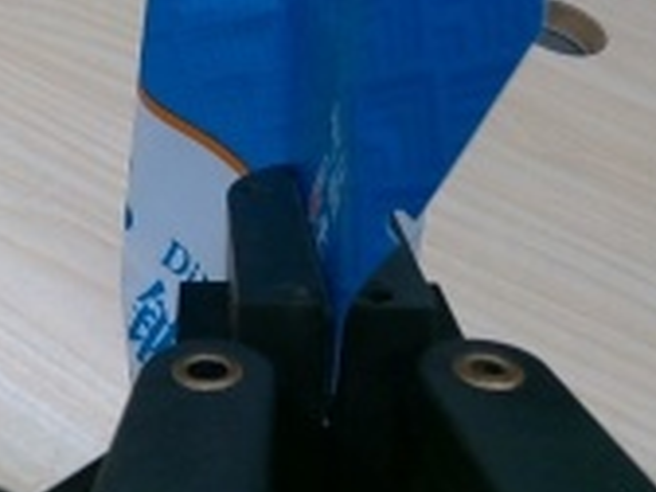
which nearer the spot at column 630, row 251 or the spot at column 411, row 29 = The spot at column 411, row 29
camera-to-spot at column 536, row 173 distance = 35.1 cm
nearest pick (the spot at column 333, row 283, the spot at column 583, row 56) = The spot at column 333, row 283
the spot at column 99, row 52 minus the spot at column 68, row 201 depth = 5.5 cm
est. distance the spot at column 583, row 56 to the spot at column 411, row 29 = 36.7 cm
